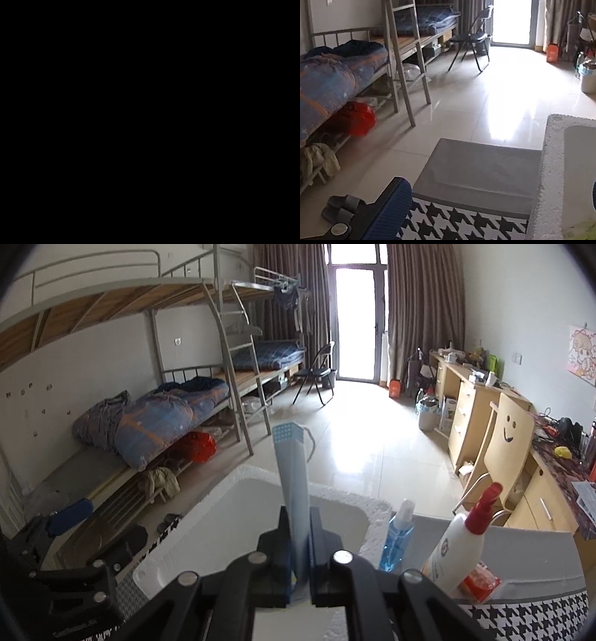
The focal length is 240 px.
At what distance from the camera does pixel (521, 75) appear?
~8.6 feet

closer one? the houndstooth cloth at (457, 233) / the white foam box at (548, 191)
the white foam box

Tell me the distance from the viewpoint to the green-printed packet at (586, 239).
~0.7 feet

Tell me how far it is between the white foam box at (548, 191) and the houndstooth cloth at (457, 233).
~0.6 feet

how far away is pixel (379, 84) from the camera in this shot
~7.2 feet

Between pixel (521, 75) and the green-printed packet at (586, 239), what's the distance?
~8.5 feet

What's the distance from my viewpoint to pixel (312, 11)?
~6.3 feet

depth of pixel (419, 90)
~7.8 feet

